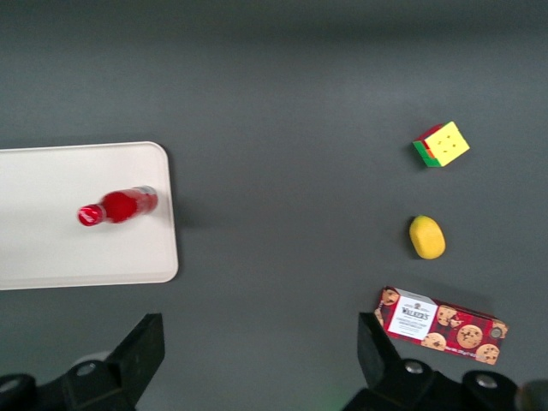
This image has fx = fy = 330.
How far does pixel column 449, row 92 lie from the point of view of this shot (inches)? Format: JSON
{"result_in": 23.8}
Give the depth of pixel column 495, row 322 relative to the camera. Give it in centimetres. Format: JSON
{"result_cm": 62.4}
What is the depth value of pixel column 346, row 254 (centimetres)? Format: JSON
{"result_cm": 64.0}
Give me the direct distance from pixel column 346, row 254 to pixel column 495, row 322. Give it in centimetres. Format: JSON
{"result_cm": 31.1}
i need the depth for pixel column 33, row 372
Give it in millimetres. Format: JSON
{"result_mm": 662}
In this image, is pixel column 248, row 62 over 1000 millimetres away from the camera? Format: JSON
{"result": false}
